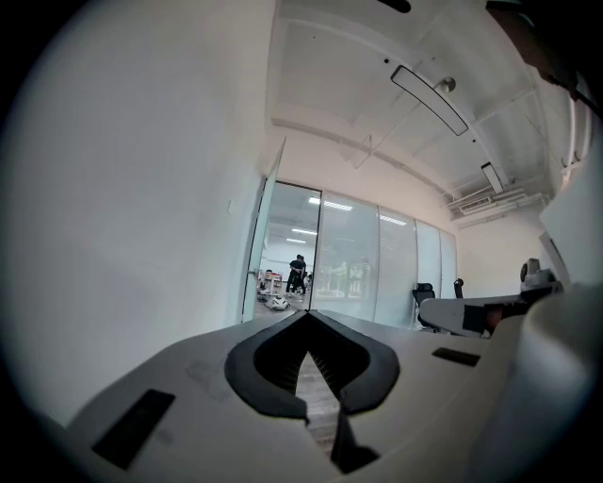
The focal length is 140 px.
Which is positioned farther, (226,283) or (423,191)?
(423,191)

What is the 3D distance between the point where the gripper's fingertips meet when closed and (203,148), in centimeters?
68.1

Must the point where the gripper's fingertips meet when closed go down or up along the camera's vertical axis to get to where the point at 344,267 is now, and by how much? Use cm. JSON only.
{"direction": "down", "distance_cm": 35.7}

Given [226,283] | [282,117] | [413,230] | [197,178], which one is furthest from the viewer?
[413,230]

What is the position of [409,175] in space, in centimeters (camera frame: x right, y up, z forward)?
(254.8, 155.3, 280.7)

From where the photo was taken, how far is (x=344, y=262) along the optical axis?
2110mm

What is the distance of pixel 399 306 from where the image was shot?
2232mm

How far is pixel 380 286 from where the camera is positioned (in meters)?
2.183

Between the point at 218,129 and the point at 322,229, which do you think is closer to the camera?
the point at 218,129

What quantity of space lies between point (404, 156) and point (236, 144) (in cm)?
311.8

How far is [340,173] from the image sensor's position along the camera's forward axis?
2.315 m

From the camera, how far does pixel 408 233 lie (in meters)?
2.508

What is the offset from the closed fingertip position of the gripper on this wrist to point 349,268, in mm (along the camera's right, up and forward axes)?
(692, -376, 2003)

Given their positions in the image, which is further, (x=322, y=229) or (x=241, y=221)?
(x=322, y=229)

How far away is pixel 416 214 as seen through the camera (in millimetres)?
2661

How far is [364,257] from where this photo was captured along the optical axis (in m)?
2.197

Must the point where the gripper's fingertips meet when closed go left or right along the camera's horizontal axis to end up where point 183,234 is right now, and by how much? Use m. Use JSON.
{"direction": "left", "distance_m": 0.470}

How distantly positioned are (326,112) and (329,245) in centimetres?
214.5

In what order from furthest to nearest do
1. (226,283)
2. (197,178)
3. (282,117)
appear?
(282,117) > (226,283) > (197,178)

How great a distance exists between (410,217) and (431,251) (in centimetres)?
102.3

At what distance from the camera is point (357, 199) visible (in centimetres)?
233.4

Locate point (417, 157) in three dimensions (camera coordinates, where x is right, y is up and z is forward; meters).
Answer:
(2.390, 1.744, 2.261)

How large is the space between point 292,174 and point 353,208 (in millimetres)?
1133

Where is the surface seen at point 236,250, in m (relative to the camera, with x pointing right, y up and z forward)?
(-0.661, -0.099, 1.323)

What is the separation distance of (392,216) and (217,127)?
2.882 meters

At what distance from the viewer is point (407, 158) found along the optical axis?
90.85 inches

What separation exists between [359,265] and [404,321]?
159.9 centimetres
